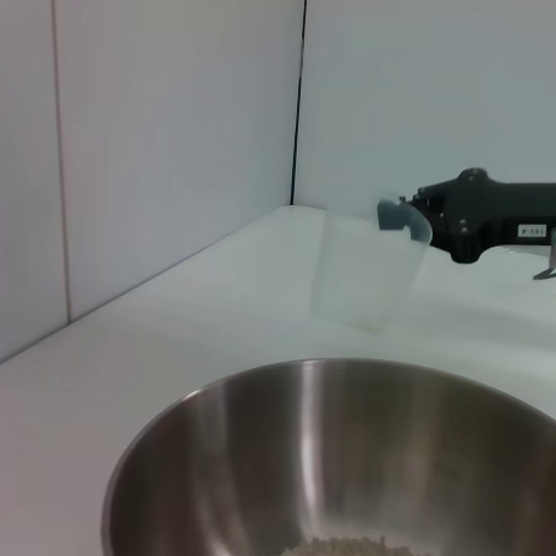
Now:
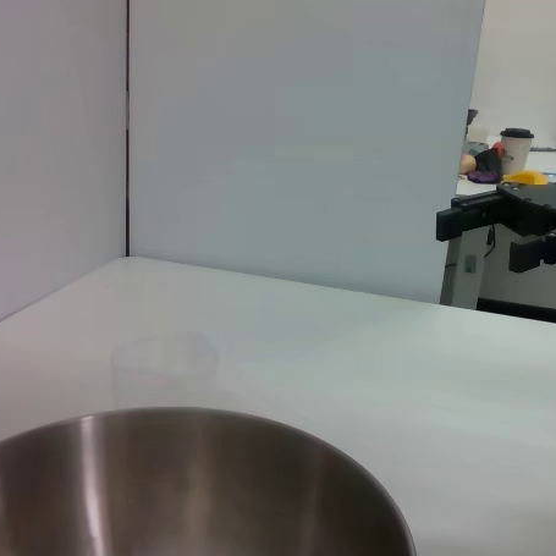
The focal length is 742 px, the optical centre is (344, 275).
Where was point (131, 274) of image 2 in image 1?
[297, 225]
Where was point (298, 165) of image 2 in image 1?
[474, 117]
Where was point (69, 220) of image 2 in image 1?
[245, 166]
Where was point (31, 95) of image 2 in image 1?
[221, 38]
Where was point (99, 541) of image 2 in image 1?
[312, 485]
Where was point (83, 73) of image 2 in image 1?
[267, 18]
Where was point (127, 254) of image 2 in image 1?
[291, 202]
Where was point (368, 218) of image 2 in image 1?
[545, 175]
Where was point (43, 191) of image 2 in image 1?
[226, 135]
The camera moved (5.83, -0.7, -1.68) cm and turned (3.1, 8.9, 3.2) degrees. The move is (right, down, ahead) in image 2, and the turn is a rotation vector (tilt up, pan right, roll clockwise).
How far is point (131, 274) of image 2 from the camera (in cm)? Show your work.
Same point in image 1: (297, 225)
Lens distortion: small
Corrected for the turn = (297, 225) rotated by (-3.1, -8.9, -3.2) degrees = (178, 271)
Shift in x = 178 − 131 = 47 px
Pixels from centre = 178 − 344 = -166 px
Depth = (focal length × move right − pixels from centre × move ahead) / shift = (742 × 5.83 − (-166) × (-1.68)) / 47 = (4325.86 − 278.88) / 47 = 4046.98 / 47 = 86.1 cm
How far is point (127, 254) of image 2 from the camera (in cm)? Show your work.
Same point in image 1: (291, 202)
Lens distortion: small
Corrected for the turn = (291, 202) rotated by (-3.1, -8.9, -3.2) degrees = (170, 248)
Shift in x = 170 − 127 = 43 px
Pixels from centre = 170 − 344 = -174 px
Depth = (focal length × move right − pixels from centre × move ahead) / shift = (742 × 5.83 − (-174) × (-1.68)) / 43 = (4325.86 − 292.32) / 43 = 4033.54 / 43 = 93.8 cm
